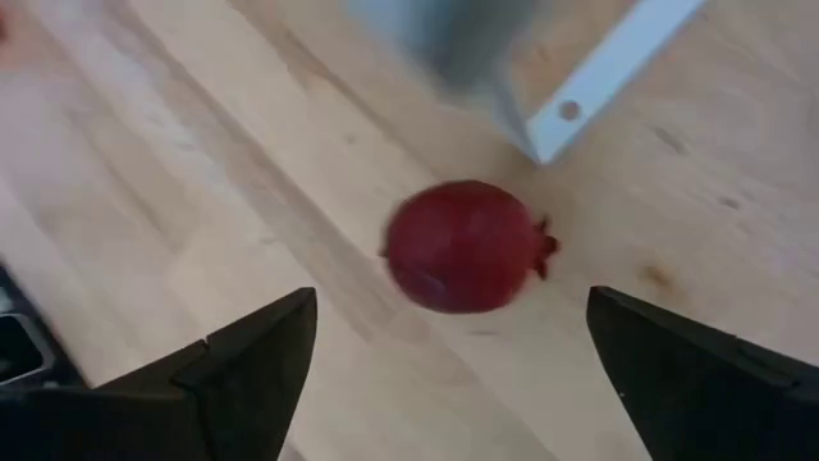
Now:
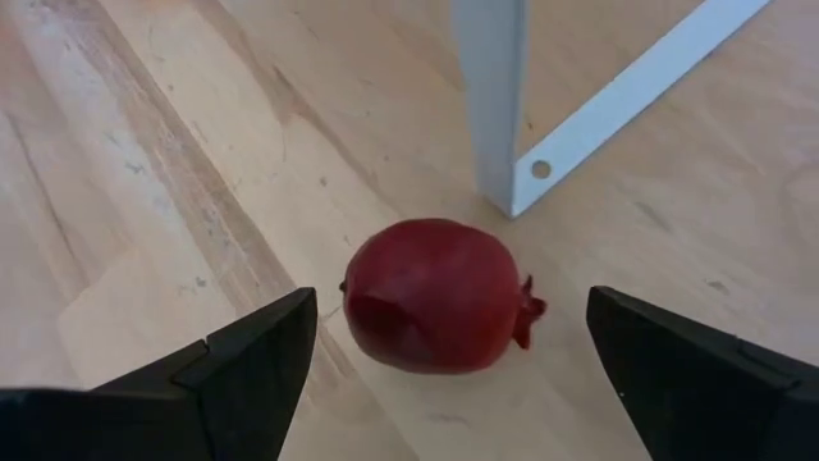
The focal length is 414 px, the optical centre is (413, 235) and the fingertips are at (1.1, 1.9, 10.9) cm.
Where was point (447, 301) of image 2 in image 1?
[469, 263]
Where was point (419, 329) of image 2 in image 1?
[446, 285]
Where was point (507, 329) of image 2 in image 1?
[523, 272]
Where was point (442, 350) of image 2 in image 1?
[466, 298]
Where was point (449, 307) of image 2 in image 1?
[472, 268]
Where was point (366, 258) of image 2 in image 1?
[397, 229]
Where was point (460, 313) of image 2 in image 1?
[481, 271]
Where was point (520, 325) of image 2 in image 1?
[537, 261]
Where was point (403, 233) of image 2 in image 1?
[428, 203]
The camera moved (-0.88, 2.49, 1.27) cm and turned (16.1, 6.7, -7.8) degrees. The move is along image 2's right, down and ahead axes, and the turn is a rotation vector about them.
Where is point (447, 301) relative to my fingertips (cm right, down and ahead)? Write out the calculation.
Same point in image 1: (469, 263)
Lens distortion: small
Corrected for the turn = (469, 263) rotated by (-16.1, -6.7, 7.8) degrees = (409, 389)
Shift in y = 389 − 301 = 88 px
Pixels from centre = 389 − 235 = 154 px
Depth = (focal length × move down − pixels from centre × move ahead) ÷ shift = (414 × 2.49 − 154 × 1.27) ÷ 88 = (1030.86 − 195.58) ÷ 88 = 835.28 ÷ 88 = 9.5 cm
Right of the camera = (x − centre x) × depth ÷ focal length = (447 − 413) × 9.5 ÷ 414 = 0.8 cm
Down from the camera = (y − centre y) × depth ÷ focal length = (301 − 235) × 9.5 ÷ 414 = 1.5 cm
Offset = (right, down, depth) − fingertips = (0.8, 1.5, 9.5) − (1.1, 1.9, 10.9) = (-0.3, -0.4, -1.4) cm
Between the fingers? yes
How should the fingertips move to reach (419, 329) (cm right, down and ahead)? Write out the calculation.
Same point in image 1: (446, 285)
Lens distortion: small
Corrected for the turn = (446, 285) rotated by (-16.1, -6.7, 7.8) degrees = (382, 411)
Shift in y = 411 − 329 = 82 px
Pixels from centre = 411 − 235 = 176 px
Depth = (focal length × move down − pixels from centre × move ahead) ÷ shift = (414 × 2.49 − 176 × 1.27) ÷ 82 = (1030.86 − 223.52) ÷ 82 = 807.34 ÷ 82 = 9.8 cm
Right of the camera = (x − centre x) × depth ÷ focal length = (419 − 413) × 9.8 ÷ 414 = 0.1 cm
Down from the camera = (y − centre y) × depth ÷ focal length = (329 − 235) × 9.8 ÷ 414 = 2.2 cm
Offset = (right, down, depth) − fingertips = (0.1, 2.2, 9.8) − (1.1, 1.9, 10.9) = (-1.0, 0.3, -1.1) cm
Between the fingers? yes
